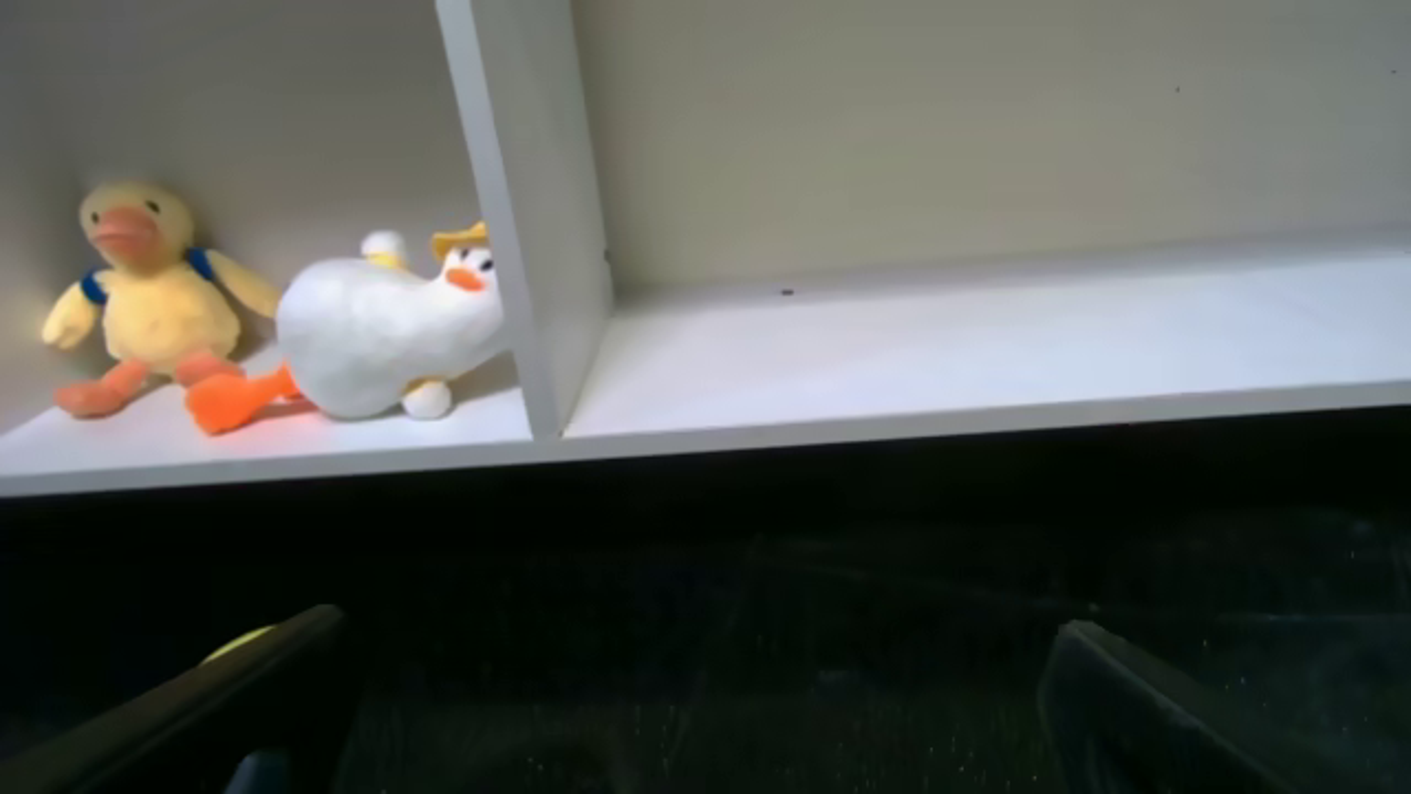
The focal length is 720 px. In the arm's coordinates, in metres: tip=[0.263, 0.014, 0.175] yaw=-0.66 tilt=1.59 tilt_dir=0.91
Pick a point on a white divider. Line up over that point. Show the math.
White divider: at (512, 51)
Going straight down, the gripper lands: below the picture
Offset right in the picture ≈ -0.072 m
Offset up in the picture ≈ 0.246 m
Picture right, in the arm's axes = (cos(yaw), sin(yaw)) = (cos(-0.66), sin(-0.66)) = (0.790, -0.613)
Picture up, in the arm's axes = (-sin(yaw), cos(yaw)) = (0.613, 0.790)
Move = offset right * picture right + offset up * picture up = -0.072 * (0.790, -0.613) + 0.246 * (0.613, 0.790) = (0.094, 0.238) m
New position = tip + move = (0.263, 0.014) + (0.094, 0.238) = (0.357, 0.252) m
Length of the move = sqrt(0.094^2 + 0.238^2) = 0.256 m
Lined up before the move (within 0.02 m)? 0.256 >= 0.02, so no
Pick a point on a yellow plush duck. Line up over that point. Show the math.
Yellow plush duck: at (155, 296)
Going straight down, the gripper lands: below the picture
Offset right in the picture ≈ -0.310 m
Offset up in the picture ≈ 0.297 m
Picture right, in the arm's axes = (cos(yaw), sin(yaw)) = (cos(-0.66), sin(-0.66)) = (0.790, -0.613)
Picture up, in the arm's axes = (-sin(yaw), cos(yaw)) = (0.613, 0.790)
Move = offset right * picture right + offset up * picture up = -0.310 * (0.790, -0.613) + 0.297 * (0.613, 0.790) = (-0.063, 0.425) m
New position = tip + move = (0.263, 0.014) + (-0.063, 0.425) = (0.200, 0.439) m
Length of the move = sqrt((-0.063)^2 + 0.425^2) = 0.430 m
Lined up before the move (within 0.02 m)? 0.430 >= 0.02, so no
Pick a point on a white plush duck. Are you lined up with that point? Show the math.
White plush duck: at (389, 331)
Going straight down, the gripper lands: below the picture
Offset right in the picture ≈ -0.149 m
Offset up in the picture ≈ 0.225 m
Picture right, in the arm's axes = (cos(yaw), sin(yaw)) = (cos(-0.66), sin(-0.66)) = (0.790, -0.613)
Picture up, in the arm's axes = (-sin(yaw), cos(yaw)) = (0.613, 0.790)
Move = offset right * picture right + offset up * picture up = -0.149 * (0.790, -0.613) + 0.225 * (0.613, 0.790) = (0.020, 0.269) m
New position = tip + move = (0.263, 0.014) + (0.020, 0.269) = (0.283, 0.283) m
Length of the move = sqrt(0.020^2 + 0.269^2) = 0.270 m
Lined up (within 0.02 m)? 0.270 >= 0.02, so no
